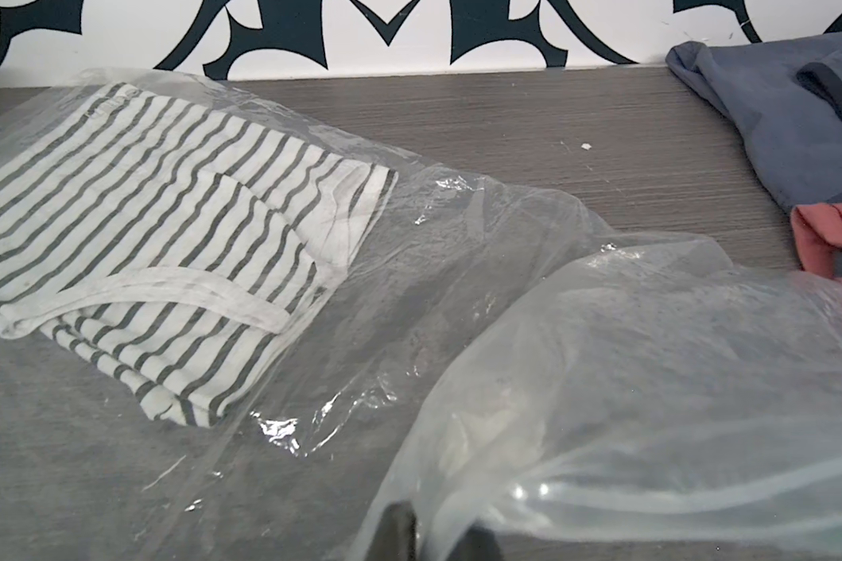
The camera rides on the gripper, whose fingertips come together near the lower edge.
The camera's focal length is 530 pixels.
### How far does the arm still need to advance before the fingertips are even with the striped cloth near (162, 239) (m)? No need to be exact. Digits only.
0.25

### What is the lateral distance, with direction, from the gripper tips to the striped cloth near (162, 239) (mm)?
left by 171

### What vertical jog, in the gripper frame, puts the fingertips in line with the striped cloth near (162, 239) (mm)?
down by 74

